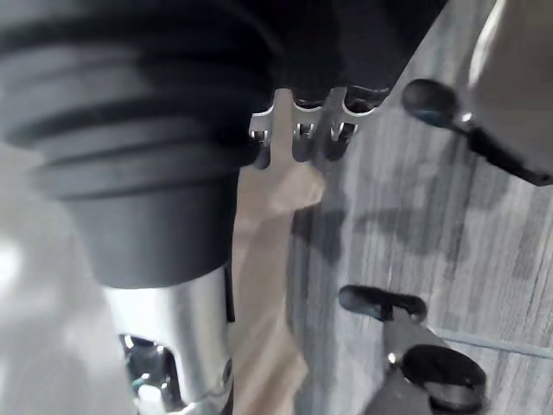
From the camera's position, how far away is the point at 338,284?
692 mm

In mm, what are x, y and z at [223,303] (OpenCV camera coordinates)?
(-13, 24, 74)

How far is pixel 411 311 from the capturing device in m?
0.443

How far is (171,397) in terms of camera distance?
75 millimetres

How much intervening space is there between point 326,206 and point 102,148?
2.108ft

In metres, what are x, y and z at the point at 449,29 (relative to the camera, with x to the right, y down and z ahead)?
(0.337, -0.351, 0.488)

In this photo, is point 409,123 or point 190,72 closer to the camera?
point 190,72

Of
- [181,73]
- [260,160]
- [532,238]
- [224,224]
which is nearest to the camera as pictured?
[181,73]

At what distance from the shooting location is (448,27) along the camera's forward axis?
1.601 feet

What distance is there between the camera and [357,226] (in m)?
0.639

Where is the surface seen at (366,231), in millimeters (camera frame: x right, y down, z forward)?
(233, 33, 631)

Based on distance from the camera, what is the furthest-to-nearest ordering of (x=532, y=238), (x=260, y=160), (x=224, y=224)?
(x=532, y=238), (x=260, y=160), (x=224, y=224)

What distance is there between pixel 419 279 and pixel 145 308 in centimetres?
66.2

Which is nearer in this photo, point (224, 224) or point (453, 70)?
point (224, 224)

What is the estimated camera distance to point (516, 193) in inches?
19.56

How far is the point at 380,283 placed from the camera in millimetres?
638

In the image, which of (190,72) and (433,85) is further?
(433,85)

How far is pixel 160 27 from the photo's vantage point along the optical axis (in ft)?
0.131

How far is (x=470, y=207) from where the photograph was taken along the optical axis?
534 millimetres

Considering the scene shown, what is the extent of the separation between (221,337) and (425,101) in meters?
0.613

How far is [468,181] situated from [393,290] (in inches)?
11.25

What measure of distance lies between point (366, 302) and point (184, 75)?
541 millimetres

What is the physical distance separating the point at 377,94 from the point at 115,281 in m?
0.089
